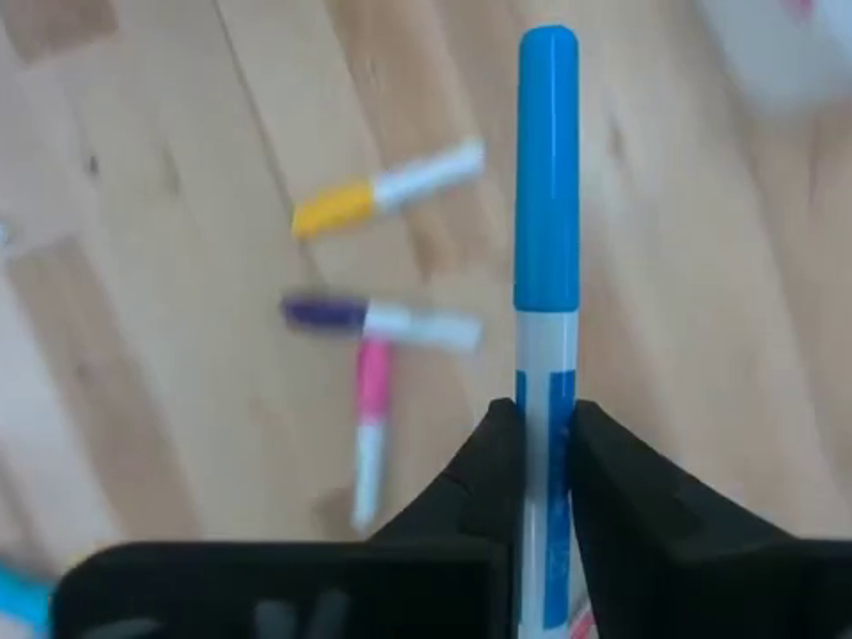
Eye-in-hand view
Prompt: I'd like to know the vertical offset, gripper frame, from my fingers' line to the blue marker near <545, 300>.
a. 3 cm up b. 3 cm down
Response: a

